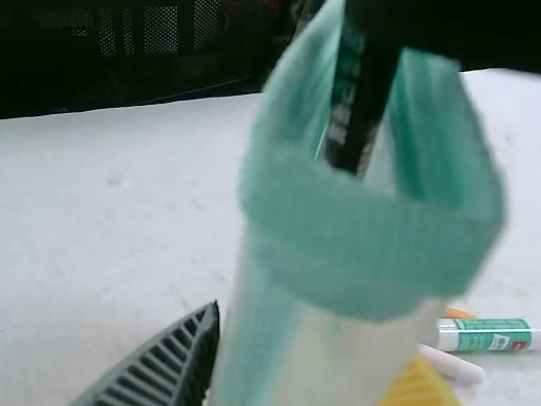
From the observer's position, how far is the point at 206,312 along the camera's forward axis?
12.8 cm

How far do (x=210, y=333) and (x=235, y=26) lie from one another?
0.62 metres

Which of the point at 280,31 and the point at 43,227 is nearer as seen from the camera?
the point at 43,227

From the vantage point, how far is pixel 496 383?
0.29m

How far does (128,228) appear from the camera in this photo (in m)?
0.36

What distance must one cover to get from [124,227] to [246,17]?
421mm

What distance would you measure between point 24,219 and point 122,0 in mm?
340

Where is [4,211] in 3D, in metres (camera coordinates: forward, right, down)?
(0.361, -0.211, 0.006)

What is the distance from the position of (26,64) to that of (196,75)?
0.753 ft

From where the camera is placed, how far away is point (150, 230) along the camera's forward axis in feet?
1.18

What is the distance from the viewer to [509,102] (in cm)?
58.2

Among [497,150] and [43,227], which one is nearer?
[43,227]

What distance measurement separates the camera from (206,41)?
0.67 m

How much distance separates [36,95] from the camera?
0.63m

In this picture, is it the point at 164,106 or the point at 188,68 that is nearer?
the point at 164,106

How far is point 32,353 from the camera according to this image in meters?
0.27

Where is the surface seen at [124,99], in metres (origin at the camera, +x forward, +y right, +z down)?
(0.680, -0.213, -0.152)
